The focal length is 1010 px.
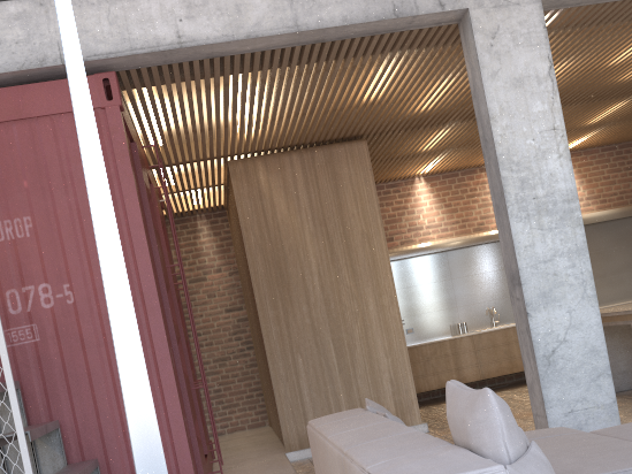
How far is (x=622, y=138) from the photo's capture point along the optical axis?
14931 mm

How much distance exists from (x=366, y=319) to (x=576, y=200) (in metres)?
4.08

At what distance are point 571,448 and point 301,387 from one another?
19.6 ft

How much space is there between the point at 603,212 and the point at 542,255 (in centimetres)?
812

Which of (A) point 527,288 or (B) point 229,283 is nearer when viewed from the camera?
(A) point 527,288

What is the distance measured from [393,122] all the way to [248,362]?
520cm

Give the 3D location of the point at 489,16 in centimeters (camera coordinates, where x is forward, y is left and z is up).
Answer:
(710, -120, 151)

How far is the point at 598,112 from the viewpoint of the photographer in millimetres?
12319

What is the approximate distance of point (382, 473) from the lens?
306 centimetres

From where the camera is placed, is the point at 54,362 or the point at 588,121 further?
the point at 588,121

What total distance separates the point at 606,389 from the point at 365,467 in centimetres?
402

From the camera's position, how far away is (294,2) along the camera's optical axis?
275 inches

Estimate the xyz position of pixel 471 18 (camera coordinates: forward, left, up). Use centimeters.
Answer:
(708, -107, 149)

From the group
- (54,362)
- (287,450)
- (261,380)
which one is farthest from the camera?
(261,380)

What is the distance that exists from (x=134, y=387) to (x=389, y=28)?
4876mm

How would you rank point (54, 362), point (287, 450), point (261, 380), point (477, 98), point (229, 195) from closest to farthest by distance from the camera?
point (54, 362), point (477, 98), point (287, 450), point (229, 195), point (261, 380)

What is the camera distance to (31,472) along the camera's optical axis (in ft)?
18.1

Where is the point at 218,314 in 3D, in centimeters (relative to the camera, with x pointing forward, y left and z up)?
(1453, 138, -112)

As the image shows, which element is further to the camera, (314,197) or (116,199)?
(314,197)

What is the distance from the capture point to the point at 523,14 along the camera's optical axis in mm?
7120

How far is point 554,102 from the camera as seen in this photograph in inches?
278

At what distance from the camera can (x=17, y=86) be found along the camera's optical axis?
6.86 metres

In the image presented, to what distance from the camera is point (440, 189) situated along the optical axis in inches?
592
